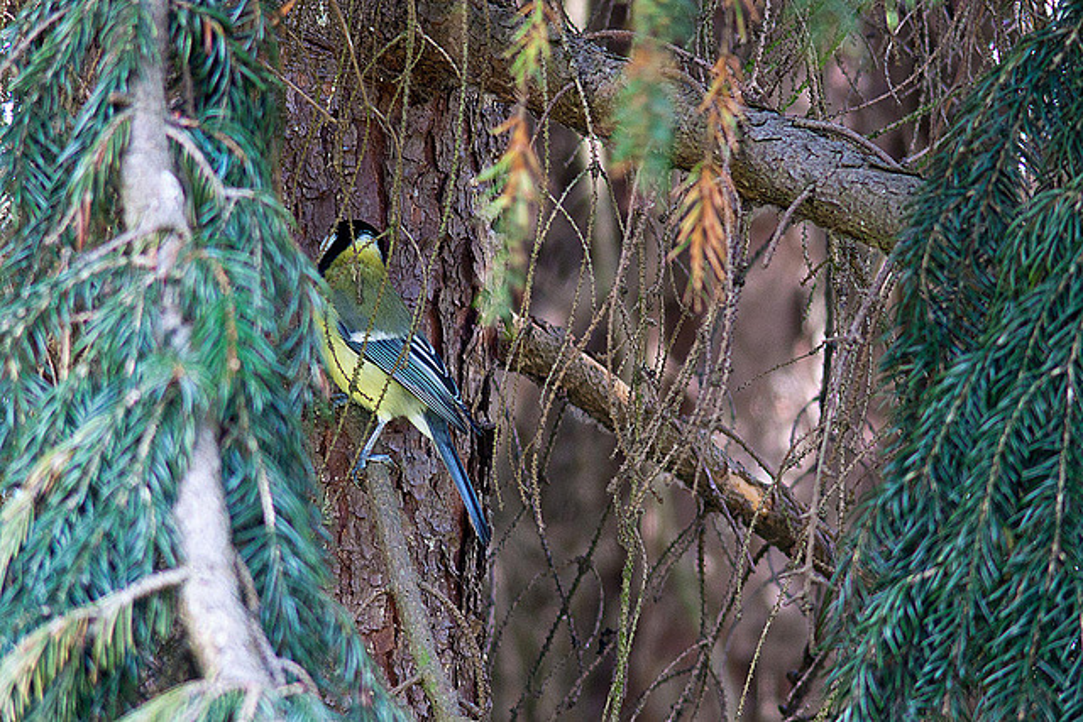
Q: What is the true length of the great tit bird at column 390, row 355, not its size in pixels in cm?
A: 13.2
Q: Depth reading at the great tit bird at column 390, row 355 in cm?
A: 72.2
